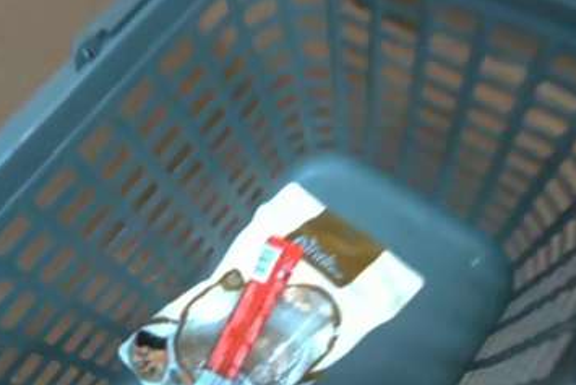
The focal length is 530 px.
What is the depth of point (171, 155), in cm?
37.1
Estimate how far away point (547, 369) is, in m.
0.224
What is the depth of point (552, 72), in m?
0.282
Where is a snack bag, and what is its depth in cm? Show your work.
Position in the image: (307, 285)
Endpoints: (213, 277), (320, 374)
Apparent size = √((320 − 213)² + (374 − 277)²) = 144 px
Physical size ≈ 12.8 cm
Distance = focal length × physical size ÷ apparent size = 530 × 12.8 ÷ 144 = 47.1 cm
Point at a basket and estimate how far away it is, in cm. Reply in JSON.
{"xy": [513, 101], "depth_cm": 31.6}
